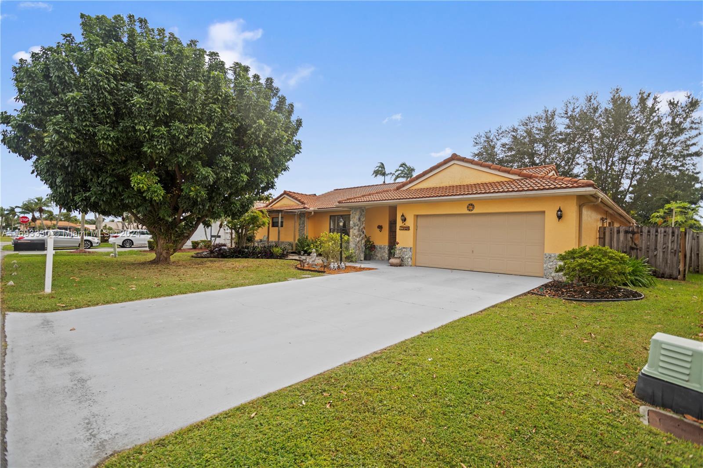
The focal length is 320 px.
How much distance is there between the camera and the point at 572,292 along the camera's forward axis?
807 centimetres

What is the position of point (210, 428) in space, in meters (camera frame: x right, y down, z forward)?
(-1.13, 1.56, 2.59)

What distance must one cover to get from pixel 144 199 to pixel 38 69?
188 inches

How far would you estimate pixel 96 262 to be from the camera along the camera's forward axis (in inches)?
534

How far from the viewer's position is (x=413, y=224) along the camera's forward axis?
45.4 ft

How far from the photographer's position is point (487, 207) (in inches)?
459

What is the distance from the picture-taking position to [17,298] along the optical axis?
6875 millimetres

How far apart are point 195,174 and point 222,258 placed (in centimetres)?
722

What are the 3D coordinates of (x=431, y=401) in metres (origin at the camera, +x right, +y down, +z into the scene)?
(0.73, 1.54, 2.95)

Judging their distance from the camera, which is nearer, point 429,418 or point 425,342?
point 429,418

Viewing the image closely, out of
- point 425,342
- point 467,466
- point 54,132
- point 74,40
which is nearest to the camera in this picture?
point 467,466

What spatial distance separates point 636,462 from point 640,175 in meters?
31.8

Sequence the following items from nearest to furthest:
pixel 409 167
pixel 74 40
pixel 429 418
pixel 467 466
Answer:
pixel 467 466 < pixel 429 418 < pixel 74 40 < pixel 409 167

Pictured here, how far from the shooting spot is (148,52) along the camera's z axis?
409 inches

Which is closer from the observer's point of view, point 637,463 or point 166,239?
point 637,463

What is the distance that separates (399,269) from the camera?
12.6m

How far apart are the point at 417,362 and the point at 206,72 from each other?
12.5 meters

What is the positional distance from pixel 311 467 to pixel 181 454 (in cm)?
94

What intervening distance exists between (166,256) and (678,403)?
50.8 ft

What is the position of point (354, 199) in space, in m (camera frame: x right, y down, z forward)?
(0.14, -1.62, 15.34)

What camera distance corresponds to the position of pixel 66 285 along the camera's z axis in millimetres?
8414

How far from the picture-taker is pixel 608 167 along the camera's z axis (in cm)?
2616

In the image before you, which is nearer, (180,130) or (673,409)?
(673,409)
